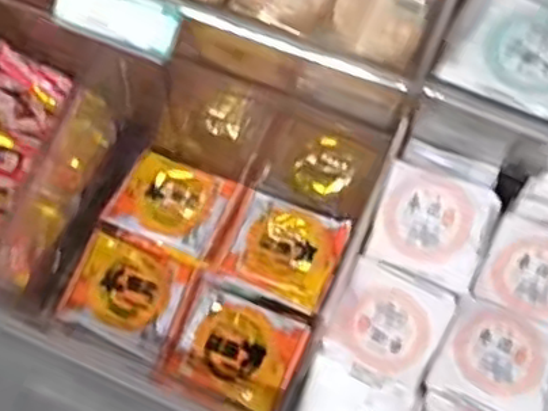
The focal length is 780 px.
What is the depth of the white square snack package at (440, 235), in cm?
61.0
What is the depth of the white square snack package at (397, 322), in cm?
61.8
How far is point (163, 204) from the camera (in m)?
0.863
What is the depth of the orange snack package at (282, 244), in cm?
85.1
